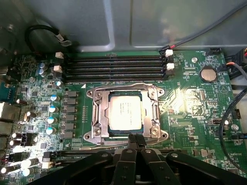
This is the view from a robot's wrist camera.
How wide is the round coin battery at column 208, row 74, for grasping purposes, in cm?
2.3 centimetres
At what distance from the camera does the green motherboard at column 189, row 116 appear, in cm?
19.4 centimetres
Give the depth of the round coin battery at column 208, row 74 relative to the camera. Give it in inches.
8.1 inches
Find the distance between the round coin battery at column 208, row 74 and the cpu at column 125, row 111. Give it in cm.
12.4 centimetres
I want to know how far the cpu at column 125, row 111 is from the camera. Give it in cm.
19.0 centimetres
